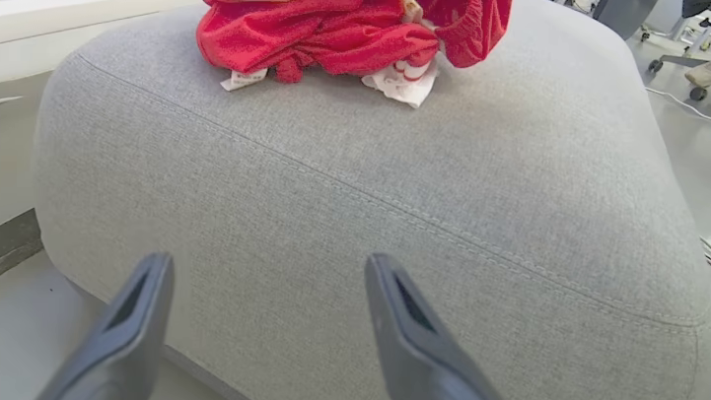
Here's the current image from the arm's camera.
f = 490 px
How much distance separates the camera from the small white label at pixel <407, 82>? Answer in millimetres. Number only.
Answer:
376
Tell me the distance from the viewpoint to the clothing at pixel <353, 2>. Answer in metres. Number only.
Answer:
0.351
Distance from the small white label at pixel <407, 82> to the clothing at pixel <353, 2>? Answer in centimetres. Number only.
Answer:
6.9
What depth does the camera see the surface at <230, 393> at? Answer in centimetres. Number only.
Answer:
42.4
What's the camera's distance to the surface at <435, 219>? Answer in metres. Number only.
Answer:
0.314
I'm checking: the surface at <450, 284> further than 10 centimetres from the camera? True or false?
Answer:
True.
